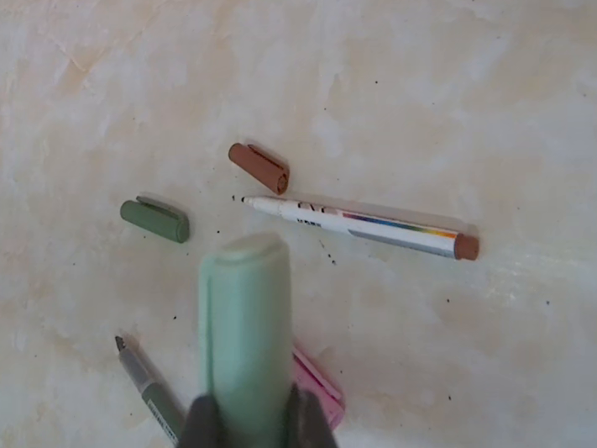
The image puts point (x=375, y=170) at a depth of 28.5 cm.
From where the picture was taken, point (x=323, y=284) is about 30.2 cm away.
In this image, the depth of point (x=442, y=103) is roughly 26.5 cm.
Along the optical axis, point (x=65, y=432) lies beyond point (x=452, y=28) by 15.7 cm.
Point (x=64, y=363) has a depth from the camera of 42.4 cm.
